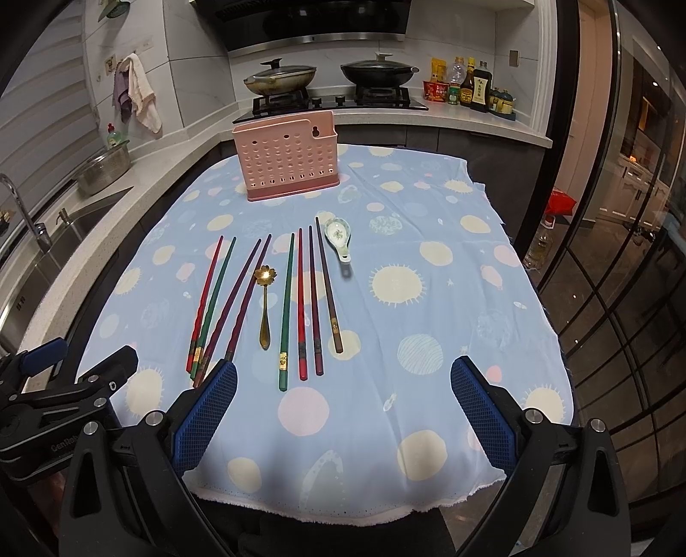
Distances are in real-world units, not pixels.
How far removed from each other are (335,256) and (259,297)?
11.6 cm

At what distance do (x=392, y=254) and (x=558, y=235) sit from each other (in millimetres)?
1937

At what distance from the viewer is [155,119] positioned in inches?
26.06

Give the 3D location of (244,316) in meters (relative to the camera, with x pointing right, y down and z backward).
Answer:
(-0.118, 0.033, -0.296)

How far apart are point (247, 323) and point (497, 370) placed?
0.917 ft

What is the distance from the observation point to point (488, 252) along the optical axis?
35.6 cm

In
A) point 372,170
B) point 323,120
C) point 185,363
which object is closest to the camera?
point 185,363

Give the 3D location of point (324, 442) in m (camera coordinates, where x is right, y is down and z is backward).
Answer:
(-0.018, 0.133, -0.202)

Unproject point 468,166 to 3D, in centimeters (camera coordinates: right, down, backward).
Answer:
(48.8, -47.7, -88.6)

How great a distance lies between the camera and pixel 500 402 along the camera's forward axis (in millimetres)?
73

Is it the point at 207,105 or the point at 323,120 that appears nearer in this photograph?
the point at 323,120

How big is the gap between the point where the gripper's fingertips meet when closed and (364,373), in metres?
0.126

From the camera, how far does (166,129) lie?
2.356ft

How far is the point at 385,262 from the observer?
0.347m

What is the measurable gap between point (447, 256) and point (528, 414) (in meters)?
0.311

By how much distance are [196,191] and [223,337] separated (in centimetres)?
43.0

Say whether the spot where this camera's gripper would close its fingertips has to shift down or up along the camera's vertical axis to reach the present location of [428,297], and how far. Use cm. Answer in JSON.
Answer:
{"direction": "up", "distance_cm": 2.5}

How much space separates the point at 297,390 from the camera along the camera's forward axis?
236mm

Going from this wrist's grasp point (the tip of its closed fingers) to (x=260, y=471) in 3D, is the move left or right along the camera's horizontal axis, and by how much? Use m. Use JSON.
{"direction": "left", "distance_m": 0.074}

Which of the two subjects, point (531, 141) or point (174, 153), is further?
point (531, 141)

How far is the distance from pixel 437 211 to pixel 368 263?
0.605 ft

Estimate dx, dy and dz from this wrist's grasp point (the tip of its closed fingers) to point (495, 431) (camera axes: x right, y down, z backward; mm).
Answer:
(48, 10, 62)

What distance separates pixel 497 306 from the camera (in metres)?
0.291

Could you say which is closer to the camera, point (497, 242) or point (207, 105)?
point (497, 242)

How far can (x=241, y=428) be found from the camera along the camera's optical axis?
0.685 feet

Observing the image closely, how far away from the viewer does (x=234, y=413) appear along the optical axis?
8.59 inches

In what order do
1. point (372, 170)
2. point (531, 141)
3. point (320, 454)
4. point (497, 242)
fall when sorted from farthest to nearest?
1. point (531, 141)
2. point (372, 170)
3. point (497, 242)
4. point (320, 454)
